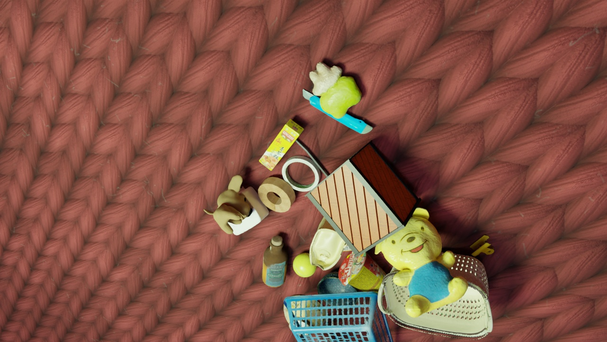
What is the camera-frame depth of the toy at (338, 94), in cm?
91.2
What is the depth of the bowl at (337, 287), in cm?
119.2
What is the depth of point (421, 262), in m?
0.891
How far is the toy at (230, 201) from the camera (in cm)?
106.7
